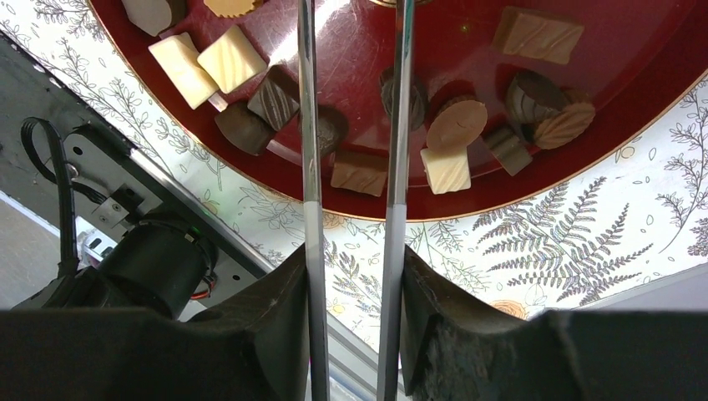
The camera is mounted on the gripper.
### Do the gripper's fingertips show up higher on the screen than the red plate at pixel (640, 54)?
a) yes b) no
b)

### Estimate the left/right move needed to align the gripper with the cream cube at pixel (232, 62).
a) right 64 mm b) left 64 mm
b)

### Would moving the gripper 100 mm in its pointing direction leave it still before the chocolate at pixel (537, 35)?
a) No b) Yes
a)

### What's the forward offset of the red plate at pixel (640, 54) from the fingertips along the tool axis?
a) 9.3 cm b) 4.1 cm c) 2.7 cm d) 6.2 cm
a)

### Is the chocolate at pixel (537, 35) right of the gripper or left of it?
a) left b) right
b)

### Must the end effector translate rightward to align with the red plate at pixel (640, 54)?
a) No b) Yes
b)

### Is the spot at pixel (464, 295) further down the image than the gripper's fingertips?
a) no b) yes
b)

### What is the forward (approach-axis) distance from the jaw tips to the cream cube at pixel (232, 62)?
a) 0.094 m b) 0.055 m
a)

